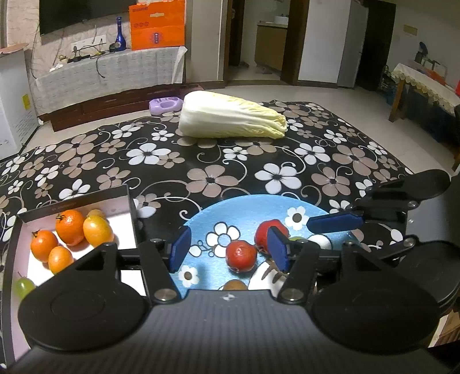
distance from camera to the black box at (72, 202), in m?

0.20

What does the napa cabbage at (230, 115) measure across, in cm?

8

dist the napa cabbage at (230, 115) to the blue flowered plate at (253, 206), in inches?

7

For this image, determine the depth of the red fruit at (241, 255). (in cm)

19

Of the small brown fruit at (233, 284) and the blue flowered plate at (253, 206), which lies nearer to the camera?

small brown fruit

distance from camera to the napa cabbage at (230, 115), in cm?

36

